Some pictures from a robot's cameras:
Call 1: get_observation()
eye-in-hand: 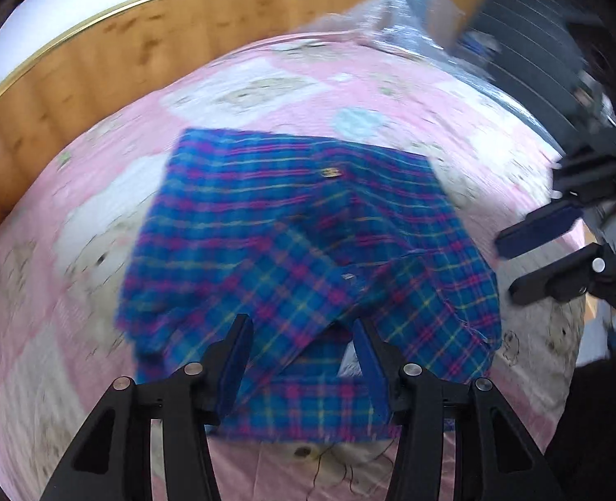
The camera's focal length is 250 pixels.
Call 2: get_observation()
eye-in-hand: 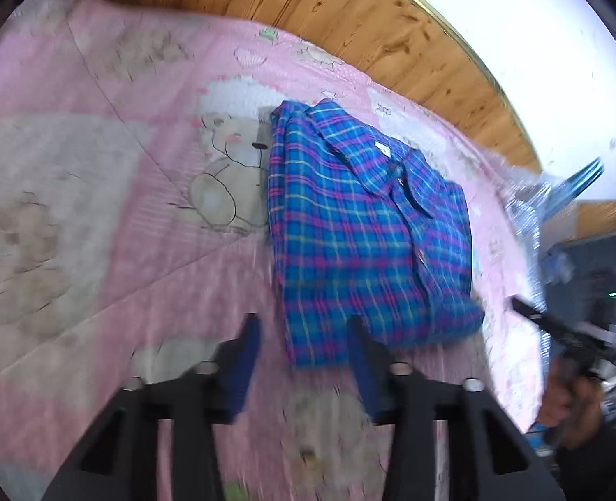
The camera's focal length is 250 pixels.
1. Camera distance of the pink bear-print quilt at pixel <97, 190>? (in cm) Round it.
13
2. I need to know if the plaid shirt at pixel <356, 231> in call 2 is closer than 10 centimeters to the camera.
No
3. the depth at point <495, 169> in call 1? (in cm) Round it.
34
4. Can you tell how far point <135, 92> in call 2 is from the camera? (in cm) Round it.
17
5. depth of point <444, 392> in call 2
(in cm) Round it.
6
